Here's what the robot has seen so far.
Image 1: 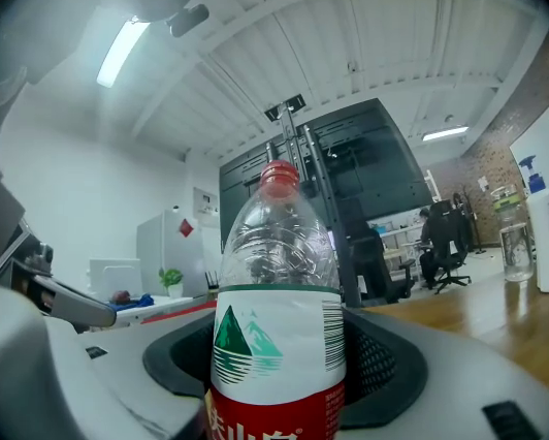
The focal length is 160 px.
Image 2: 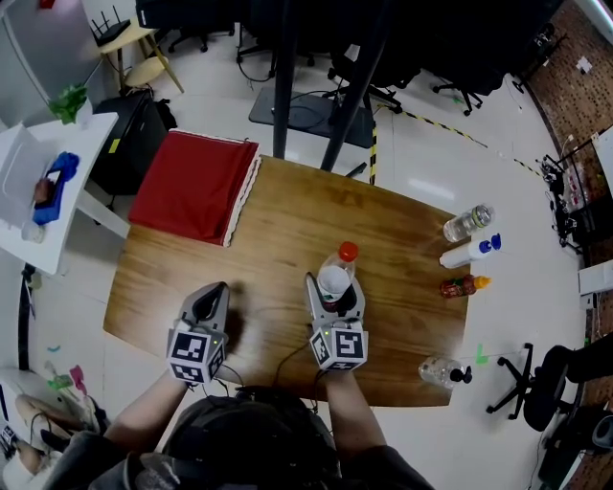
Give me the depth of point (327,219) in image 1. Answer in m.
~0.69 metres

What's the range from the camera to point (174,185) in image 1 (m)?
~2.26 metres

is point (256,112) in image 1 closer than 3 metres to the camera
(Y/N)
Y

